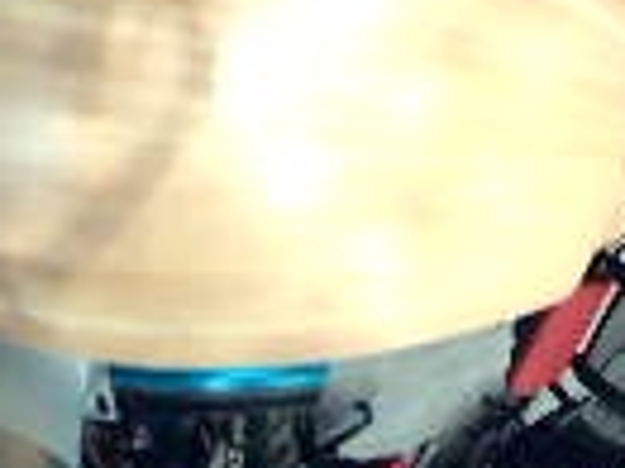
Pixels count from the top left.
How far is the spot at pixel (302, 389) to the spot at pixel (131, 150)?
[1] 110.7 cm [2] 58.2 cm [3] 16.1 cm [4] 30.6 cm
4
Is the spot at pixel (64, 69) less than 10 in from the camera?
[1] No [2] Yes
2
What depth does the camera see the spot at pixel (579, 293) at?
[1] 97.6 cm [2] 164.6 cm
1
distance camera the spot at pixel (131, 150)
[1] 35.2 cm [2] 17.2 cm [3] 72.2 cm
2
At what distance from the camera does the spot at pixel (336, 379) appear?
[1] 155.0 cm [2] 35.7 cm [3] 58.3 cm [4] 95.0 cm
1
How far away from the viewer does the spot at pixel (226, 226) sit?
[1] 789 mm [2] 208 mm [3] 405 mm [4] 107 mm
2
